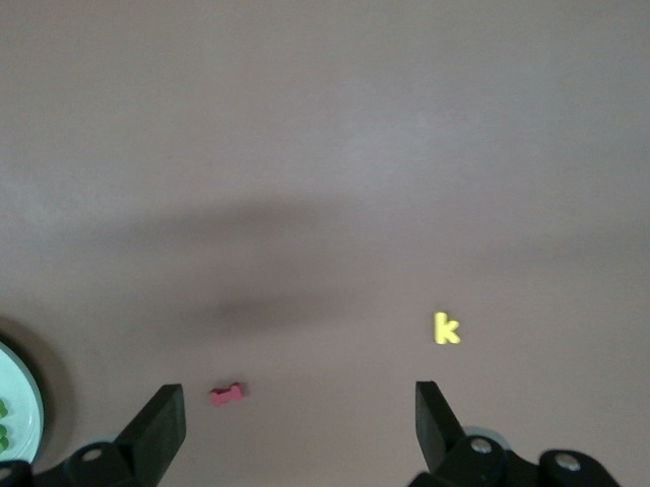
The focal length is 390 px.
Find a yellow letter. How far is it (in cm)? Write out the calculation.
Location: (445, 327)
Endpoints: (446, 315), (446, 342)
Size in pixels = 342 − 315 = 27 px
Real size ≈ 2.8 cm
Depth = focal length × real size ÷ size in pixels = 390 × 2.8 ÷ 27 = 40.4 cm
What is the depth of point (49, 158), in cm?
37.0
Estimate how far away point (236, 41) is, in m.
0.356
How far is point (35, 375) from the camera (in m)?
0.403
